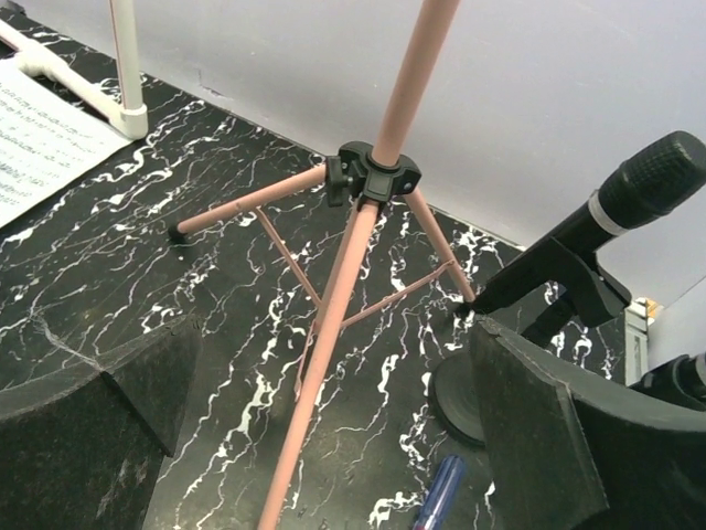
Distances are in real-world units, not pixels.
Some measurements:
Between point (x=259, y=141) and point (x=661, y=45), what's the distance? roughly 20.9 in
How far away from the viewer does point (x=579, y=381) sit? roughly 3.5 in
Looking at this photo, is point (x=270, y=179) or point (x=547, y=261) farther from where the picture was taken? point (x=270, y=179)
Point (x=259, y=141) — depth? roughly 28.9 in
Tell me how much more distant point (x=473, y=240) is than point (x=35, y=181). roughly 5.5 in
